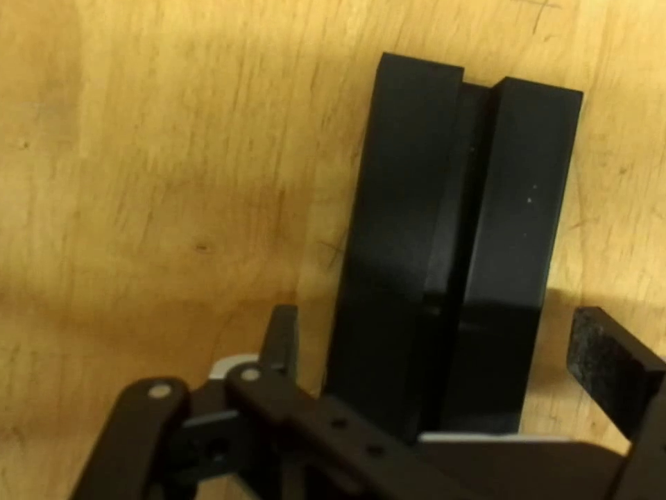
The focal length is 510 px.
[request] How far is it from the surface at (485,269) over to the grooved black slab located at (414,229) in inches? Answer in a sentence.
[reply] The surface at (485,269) and the grooved black slab located at (414,229) are 1.0 in apart.
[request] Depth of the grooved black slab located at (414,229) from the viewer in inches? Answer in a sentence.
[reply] The grooved black slab located at (414,229) sits 6.2 in from the camera.
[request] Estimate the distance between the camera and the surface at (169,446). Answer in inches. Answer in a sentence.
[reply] The estimated depth of the surface at (169,446) from the camera is 3.7 in.
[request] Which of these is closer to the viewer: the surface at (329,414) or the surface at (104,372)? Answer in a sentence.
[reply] Weighing the surface at (329,414) against the surface at (104,372) for camera distance, the nearer is the surface at (329,414).
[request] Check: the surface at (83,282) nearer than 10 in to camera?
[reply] Yes
